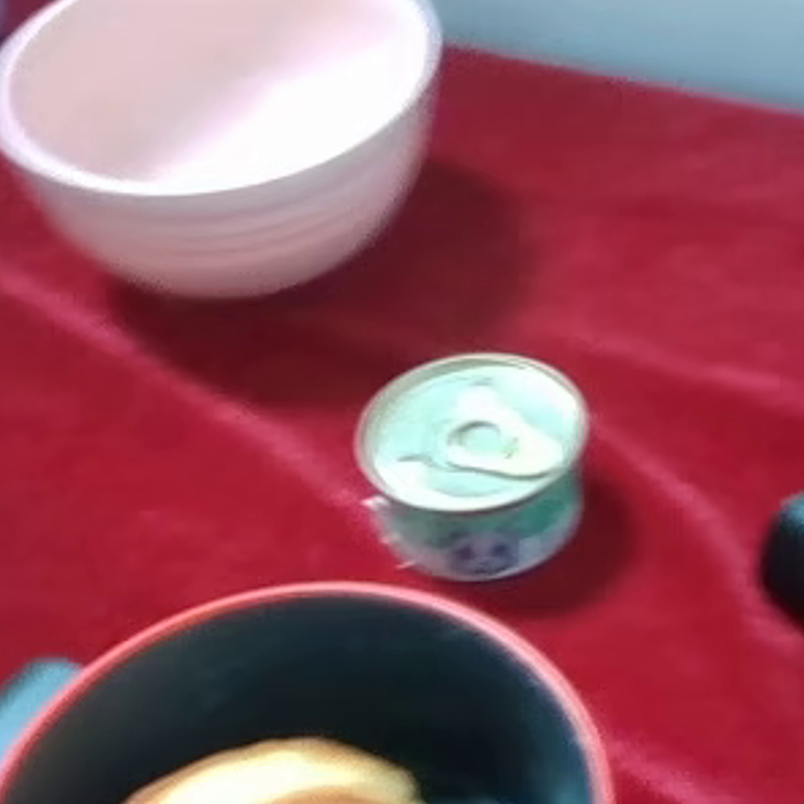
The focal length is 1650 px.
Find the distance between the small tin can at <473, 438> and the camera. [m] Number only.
0.495
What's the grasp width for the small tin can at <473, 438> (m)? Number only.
0.063
